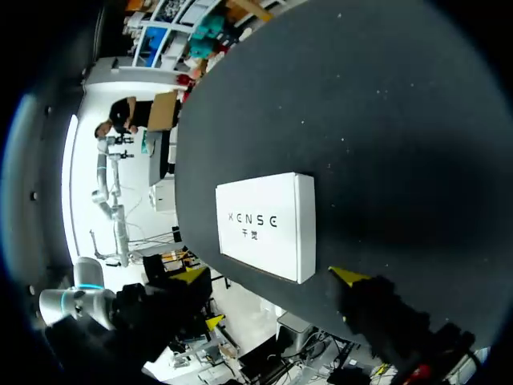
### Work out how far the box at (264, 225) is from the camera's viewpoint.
245 millimeters

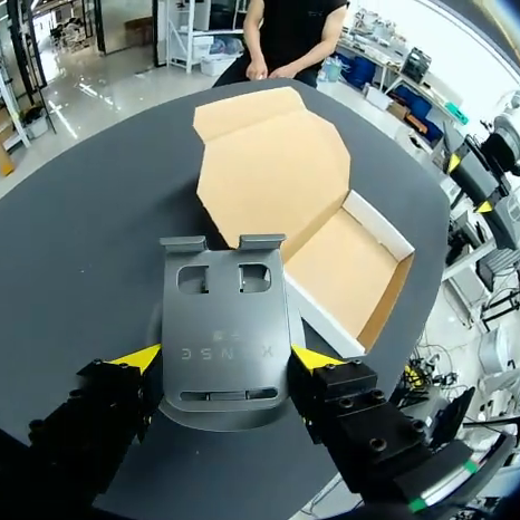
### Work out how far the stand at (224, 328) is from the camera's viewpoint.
94 millimeters

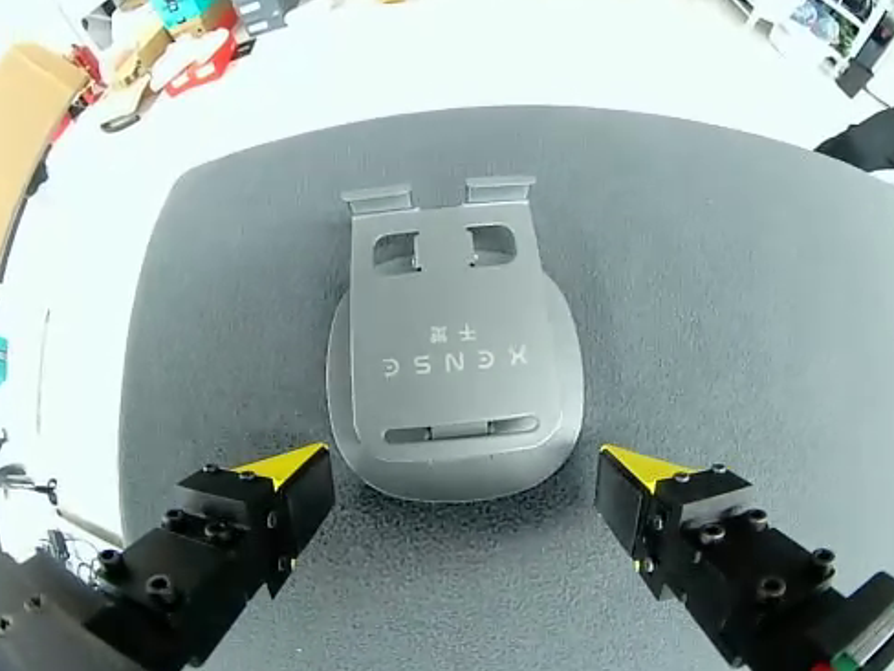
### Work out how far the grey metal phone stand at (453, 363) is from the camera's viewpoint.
104 millimeters

